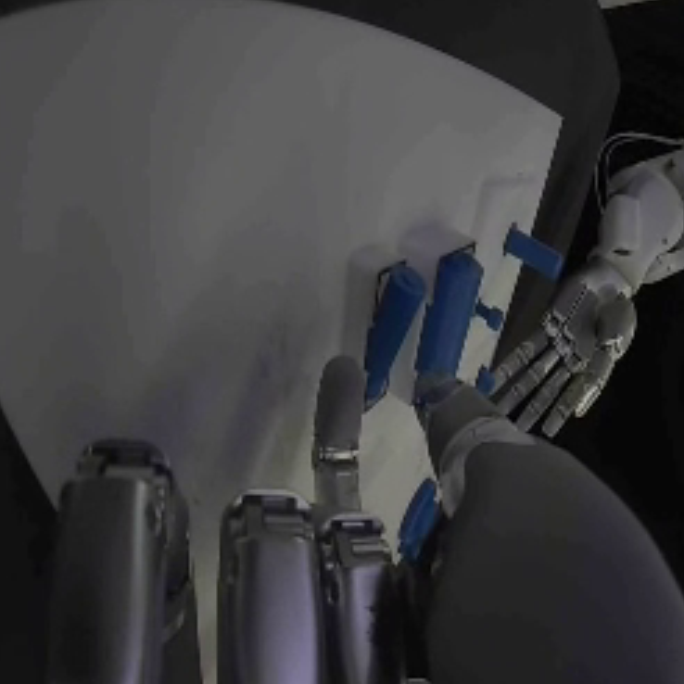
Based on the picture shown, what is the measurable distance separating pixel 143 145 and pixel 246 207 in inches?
1.28

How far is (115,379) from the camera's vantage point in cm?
9.0

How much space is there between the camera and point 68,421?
0.082 metres

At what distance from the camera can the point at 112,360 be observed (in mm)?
88

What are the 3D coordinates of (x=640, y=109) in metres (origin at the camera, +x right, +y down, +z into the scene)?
(0.852, -0.638, 0.867)

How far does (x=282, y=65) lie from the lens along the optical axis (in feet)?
0.314

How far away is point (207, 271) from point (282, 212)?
27 millimetres

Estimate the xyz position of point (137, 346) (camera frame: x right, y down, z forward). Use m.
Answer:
(-0.054, -0.002, 0.093)

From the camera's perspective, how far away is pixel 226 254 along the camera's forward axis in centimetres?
10.5

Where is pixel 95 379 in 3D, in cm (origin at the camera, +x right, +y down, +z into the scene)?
(-6.2, 0.4, 8.6)

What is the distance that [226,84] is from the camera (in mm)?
87

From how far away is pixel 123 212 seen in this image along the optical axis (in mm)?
80

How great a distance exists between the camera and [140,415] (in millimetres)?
98

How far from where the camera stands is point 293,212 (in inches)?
4.64

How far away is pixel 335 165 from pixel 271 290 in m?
0.038
